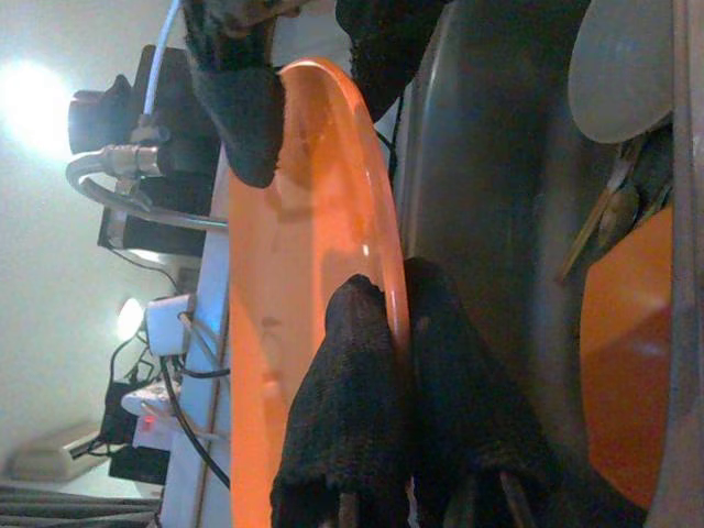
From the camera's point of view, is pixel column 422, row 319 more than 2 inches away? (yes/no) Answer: Yes.
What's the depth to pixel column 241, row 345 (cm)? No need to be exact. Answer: 26
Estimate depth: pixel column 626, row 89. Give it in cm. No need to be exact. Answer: 38
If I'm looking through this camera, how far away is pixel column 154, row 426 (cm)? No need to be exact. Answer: 55
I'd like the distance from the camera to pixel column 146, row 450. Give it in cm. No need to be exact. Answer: 56
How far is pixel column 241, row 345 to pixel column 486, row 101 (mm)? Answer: 397
